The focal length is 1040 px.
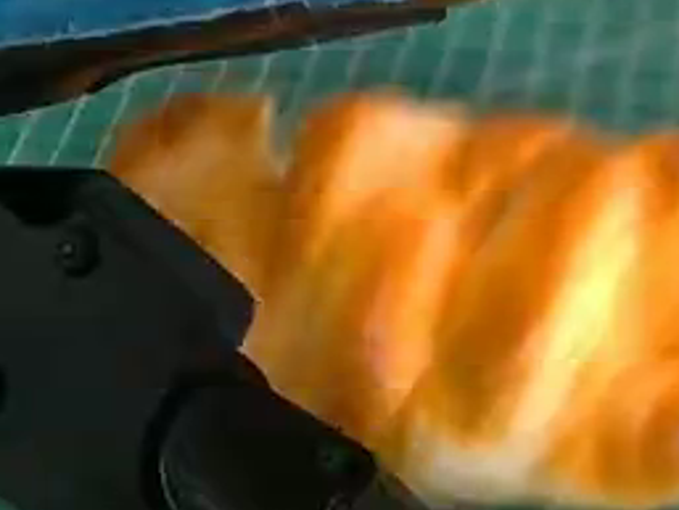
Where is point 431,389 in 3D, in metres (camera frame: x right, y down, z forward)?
(0.012, 0.018, 0.139)

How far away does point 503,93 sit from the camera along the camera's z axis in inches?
8.30

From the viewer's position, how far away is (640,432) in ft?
0.435

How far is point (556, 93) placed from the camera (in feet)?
0.682

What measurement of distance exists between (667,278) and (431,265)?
32 millimetres

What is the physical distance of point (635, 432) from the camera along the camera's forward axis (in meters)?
0.133

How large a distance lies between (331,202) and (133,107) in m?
0.097

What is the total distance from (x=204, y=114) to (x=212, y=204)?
1.6cm

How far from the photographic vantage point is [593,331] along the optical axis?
0.133m

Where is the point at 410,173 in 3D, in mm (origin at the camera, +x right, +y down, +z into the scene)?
(11, -12, 151)

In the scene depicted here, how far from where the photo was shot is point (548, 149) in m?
0.147

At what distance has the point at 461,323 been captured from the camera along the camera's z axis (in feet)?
0.457

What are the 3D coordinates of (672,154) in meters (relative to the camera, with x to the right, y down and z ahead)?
(0.048, -0.014, 0.144)

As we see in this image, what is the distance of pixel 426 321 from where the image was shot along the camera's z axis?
0.464ft

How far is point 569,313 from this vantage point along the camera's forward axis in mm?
132
